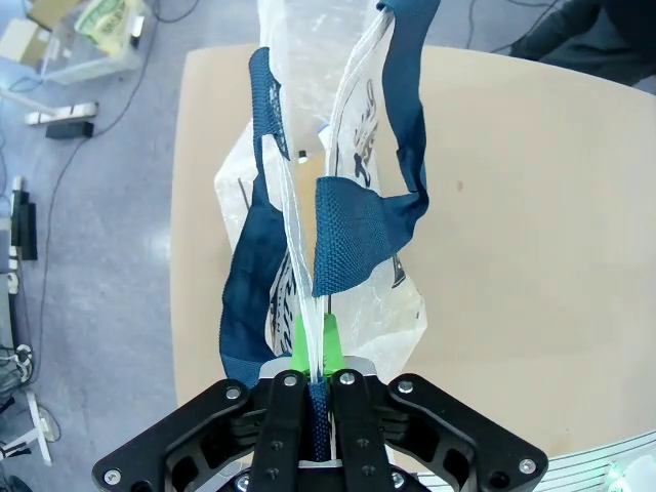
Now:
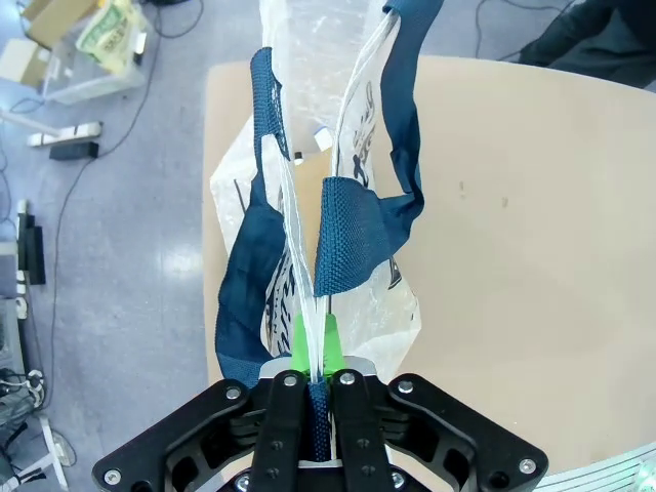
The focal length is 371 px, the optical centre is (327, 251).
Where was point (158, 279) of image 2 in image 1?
[145, 258]
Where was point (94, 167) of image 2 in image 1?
[88, 146]
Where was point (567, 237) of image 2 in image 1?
[525, 223]
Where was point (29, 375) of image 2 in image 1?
[17, 350]
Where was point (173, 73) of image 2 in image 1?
[169, 57]
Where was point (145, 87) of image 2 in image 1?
[140, 70]
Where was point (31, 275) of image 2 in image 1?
[23, 251]
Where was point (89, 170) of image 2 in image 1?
[83, 149]
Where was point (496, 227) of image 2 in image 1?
[450, 209]
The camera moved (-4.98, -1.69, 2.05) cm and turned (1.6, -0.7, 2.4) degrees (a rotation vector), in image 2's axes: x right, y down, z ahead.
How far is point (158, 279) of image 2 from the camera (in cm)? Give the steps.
Same point in image 1: (145, 258)
Lens distortion: too large to triangulate
Estimated depth ≈ 144.4 cm
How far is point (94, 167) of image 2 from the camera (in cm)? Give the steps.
Same point in image 1: (88, 146)
Lens distortion: too large to triangulate
Estimated depth ≈ 146.1 cm
